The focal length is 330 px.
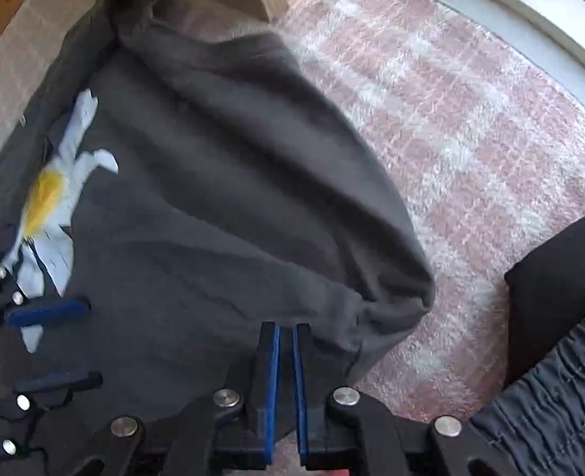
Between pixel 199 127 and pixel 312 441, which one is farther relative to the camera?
pixel 199 127

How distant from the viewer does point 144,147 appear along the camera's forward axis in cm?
16.3

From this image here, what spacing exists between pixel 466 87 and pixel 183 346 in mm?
200

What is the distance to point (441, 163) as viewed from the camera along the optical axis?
6.31 inches

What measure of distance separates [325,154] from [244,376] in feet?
0.286

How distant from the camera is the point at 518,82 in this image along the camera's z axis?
0.488 feet

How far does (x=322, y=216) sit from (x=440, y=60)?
5.06 inches

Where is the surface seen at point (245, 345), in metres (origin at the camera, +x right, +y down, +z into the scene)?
(-0.019, 0.044, 0.130)

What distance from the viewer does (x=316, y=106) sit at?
0.430ft

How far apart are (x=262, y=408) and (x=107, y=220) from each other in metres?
0.140

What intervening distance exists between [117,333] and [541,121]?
0.257m

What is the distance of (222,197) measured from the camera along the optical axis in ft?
0.447

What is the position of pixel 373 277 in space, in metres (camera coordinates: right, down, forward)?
(0.031, 0.015, 0.123)

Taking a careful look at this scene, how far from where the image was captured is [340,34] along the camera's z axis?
182mm

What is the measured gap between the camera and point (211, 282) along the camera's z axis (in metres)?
0.135

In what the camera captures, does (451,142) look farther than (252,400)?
Yes

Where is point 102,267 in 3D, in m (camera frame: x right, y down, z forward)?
(-0.102, 0.015, 0.158)

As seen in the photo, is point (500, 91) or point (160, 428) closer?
point (160, 428)

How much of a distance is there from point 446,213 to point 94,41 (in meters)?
0.256

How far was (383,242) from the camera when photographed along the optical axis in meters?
0.122

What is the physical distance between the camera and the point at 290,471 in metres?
0.121
